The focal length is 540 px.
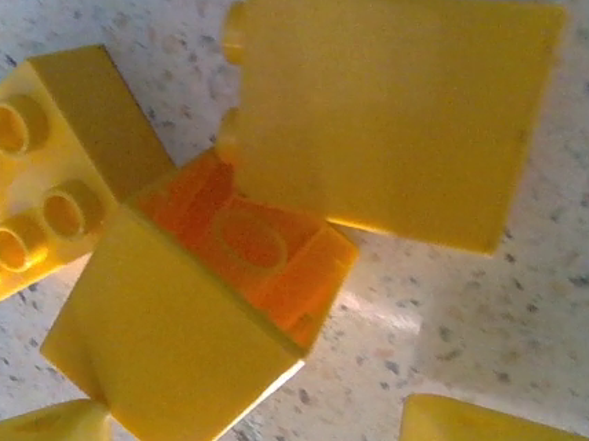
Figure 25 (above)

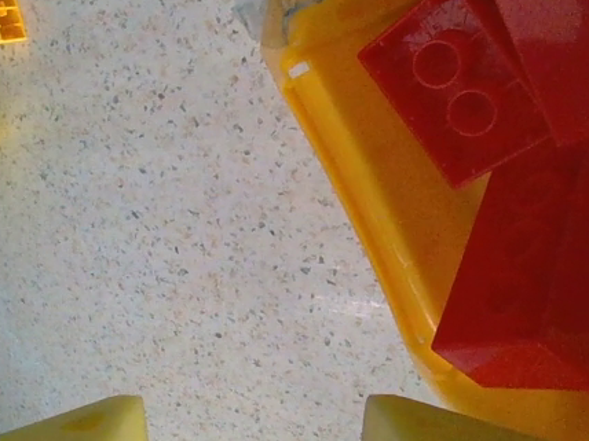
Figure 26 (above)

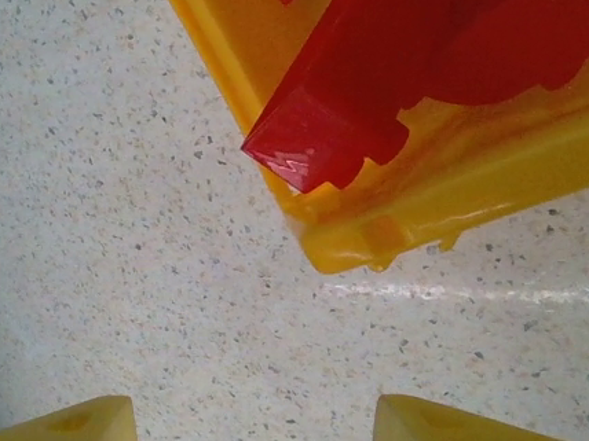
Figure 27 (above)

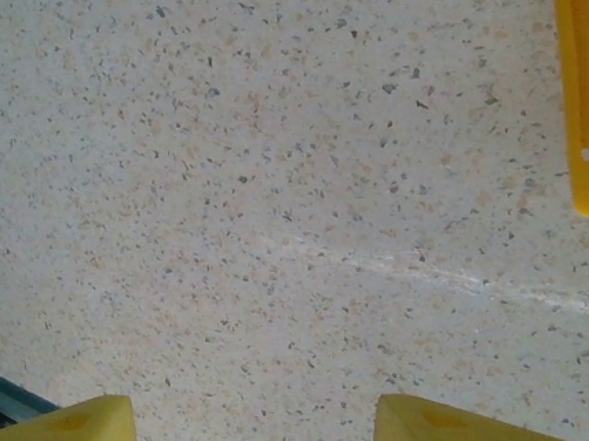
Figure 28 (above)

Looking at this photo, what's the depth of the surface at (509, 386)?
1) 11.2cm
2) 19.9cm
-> 2) 19.9cm
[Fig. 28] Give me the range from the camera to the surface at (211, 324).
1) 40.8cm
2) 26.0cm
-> 2) 26.0cm
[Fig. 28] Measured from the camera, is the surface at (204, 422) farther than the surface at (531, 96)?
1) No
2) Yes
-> 2) Yes
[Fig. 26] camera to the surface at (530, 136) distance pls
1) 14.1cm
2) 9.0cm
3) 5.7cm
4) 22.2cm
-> 1) 14.1cm
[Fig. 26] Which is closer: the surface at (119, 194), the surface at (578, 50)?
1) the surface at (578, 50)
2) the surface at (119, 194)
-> 1) the surface at (578, 50)
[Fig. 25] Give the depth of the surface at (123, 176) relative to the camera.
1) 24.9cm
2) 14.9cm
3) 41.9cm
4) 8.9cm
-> 4) 8.9cm
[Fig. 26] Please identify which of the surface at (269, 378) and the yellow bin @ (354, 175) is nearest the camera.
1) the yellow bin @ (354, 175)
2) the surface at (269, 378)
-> 1) the yellow bin @ (354, 175)
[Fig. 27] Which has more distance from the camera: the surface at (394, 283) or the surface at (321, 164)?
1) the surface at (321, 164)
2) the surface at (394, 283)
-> 2) the surface at (394, 283)
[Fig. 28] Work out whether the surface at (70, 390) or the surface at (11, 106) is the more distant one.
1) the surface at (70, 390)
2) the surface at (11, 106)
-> 1) the surface at (70, 390)
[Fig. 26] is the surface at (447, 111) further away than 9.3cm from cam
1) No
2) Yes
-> 2) Yes
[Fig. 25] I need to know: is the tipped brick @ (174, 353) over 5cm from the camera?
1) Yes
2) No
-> 1) Yes
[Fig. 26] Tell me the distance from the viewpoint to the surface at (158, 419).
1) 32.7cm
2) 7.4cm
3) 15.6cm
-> 1) 32.7cm
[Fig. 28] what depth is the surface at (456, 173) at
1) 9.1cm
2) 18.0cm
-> 2) 18.0cm
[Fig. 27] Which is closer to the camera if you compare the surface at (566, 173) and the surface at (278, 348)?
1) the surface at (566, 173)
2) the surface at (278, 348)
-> 1) the surface at (566, 173)
